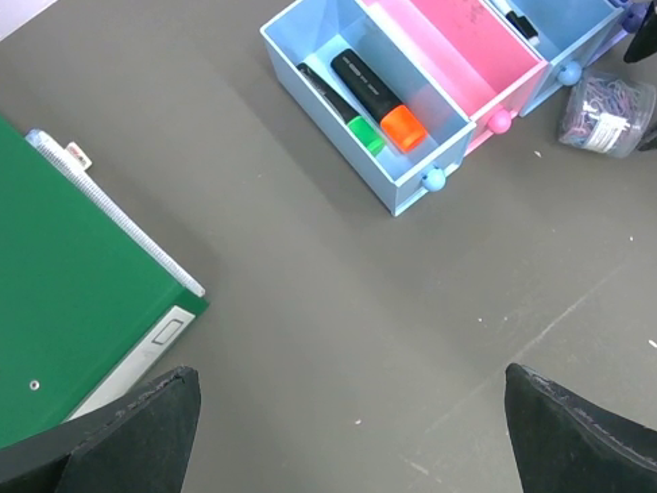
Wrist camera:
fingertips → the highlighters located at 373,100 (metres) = 0.358
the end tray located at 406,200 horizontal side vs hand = right
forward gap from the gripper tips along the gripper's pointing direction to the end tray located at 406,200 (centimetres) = 26.9
